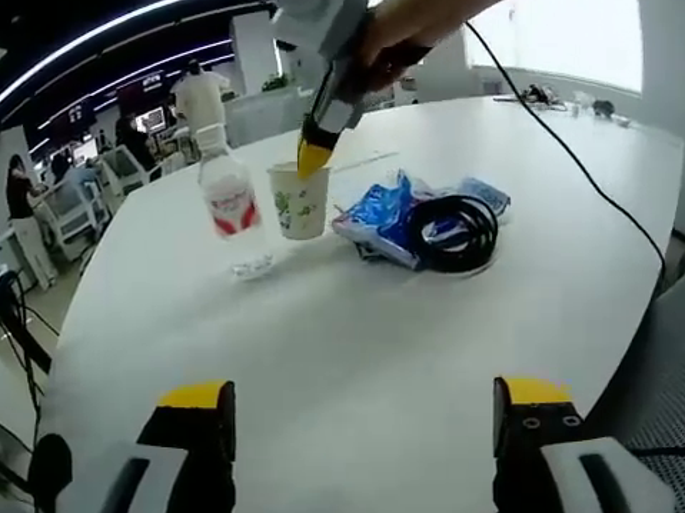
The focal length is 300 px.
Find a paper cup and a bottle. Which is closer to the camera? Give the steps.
Paper cup: pixel (299, 199), depth: about 31.4 cm
Bottle: pixel (226, 182), depth: about 27.3 cm
Depths: 27.3 < 31.4
Answer: bottle
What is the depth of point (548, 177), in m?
0.47
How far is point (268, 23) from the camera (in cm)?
435.8
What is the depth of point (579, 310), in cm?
22.8
